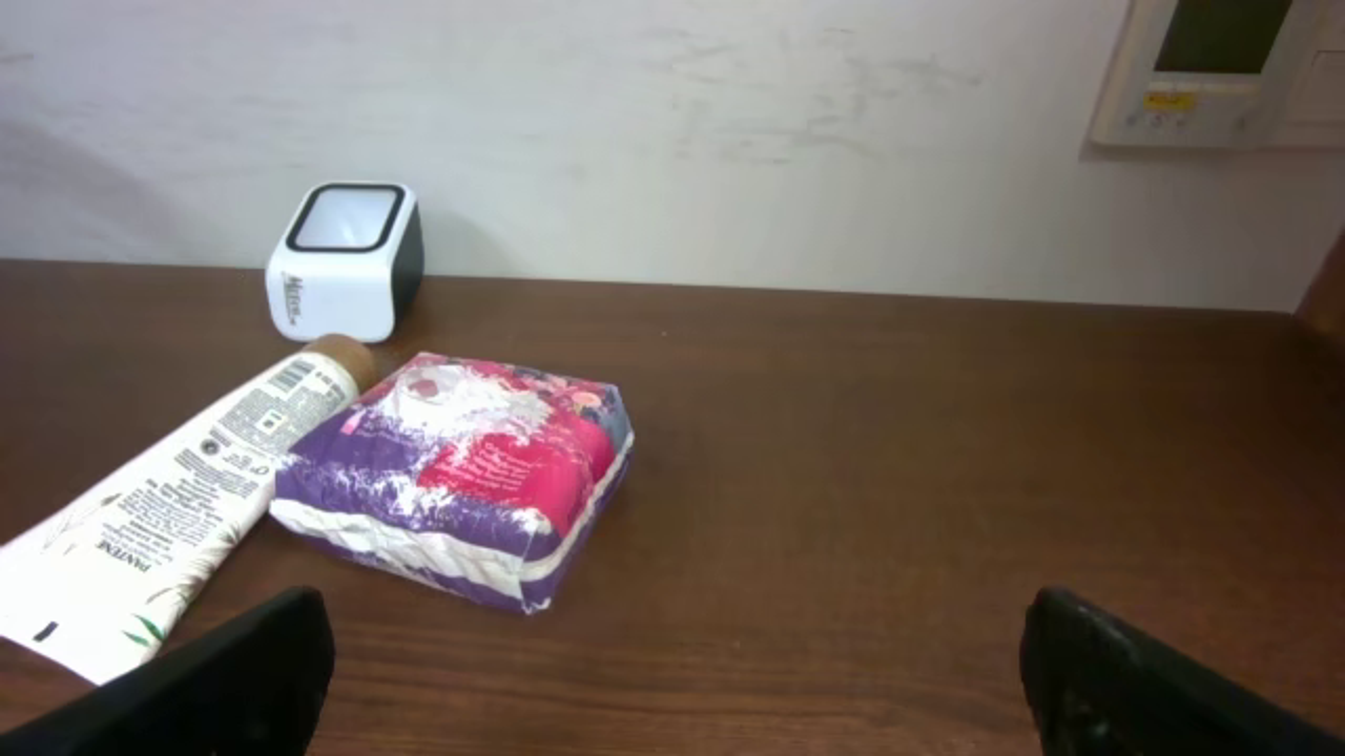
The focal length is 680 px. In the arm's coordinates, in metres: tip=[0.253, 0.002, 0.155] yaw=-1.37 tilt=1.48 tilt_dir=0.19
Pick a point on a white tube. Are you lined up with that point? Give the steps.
White tube: pixel (106, 570)
Going straight down, the gripper lands: below the image
Gap right in the image ≈ -0.222 m
Gap up in the image ≈ 0.131 m
Image right, in the arm's axes = (cos(yaw), sin(yaw)) = (cos(-1.37), sin(-1.37)) = (0.199, -0.980)
Image up, in the arm's axes = (-sin(yaw), cos(yaw)) = (0.980, 0.199)
Move = gap right × image right + gap up × image up = -0.222 × (0.199, -0.980) + 0.131 × (0.980, 0.199) = (0.084, 0.244) m
Target = tip + move = (0.253, 0.002) + (0.084, 0.244) = (0.337, 0.246) m
Length of the move = √(0.084² + 0.244²) = 0.258 m
Lined up (within 0.02 m)? 0.258 ≥ 0.02, so no
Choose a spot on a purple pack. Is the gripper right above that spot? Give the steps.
Purple pack: pixel (450, 481)
Going straight down, the gripper lands: below the image
Gap right in the image ≈ -0.087 m
Gap up in the image ≈ 0.156 m
Image right, in the arm's axes = (cos(yaw), sin(yaw)) = (cos(-1.37), sin(-1.37)) = (0.199, -0.980)
Image up, in the arm's axes = (-sin(yaw), cos(yaw)) = (0.980, 0.199)
Move = gap right × image right + gap up × image up = -0.087 × (0.199, -0.980) + 0.156 × (0.980, 0.199) = (0.136, 0.116) m
Target = tip + move = (0.253, 0.002) + (0.136, 0.116) = (0.389, 0.118) m
Length of the move = √(0.136² + 0.116²) = 0.179 m
Lined up (within 0.02 m)? 0.179 ≥ 0.02, so no
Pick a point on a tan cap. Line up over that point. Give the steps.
Tan cap: pixel (333, 345)
Going straight down, the gripper lands: below the image
Gap right in the image ≈ -0.196 m
Gap up in the image ≈ 0.294 m
Image right, in the arm's axes = (cos(yaw), sin(yaw)) = (cos(-1.37), sin(-1.37)) = (0.199, -0.980)
Image up, in the arm's axes = (-sin(yaw), cos(yaw)) = (0.980, 0.199)
Move = gap right × image right + gap up × image up = -0.196 × (0.199, -0.980) + 0.294 × (0.980, 0.199) = (0.249, 0.251) m
Target = tip + move = (0.253, 0.002) + (0.249, 0.251) = (0.502, 0.253) m
Length of the move = √(0.249² + 0.251²) = 0.354 m
Lined up to begin with (within 0.02 m)? 0.354 ≥ 0.02, so no
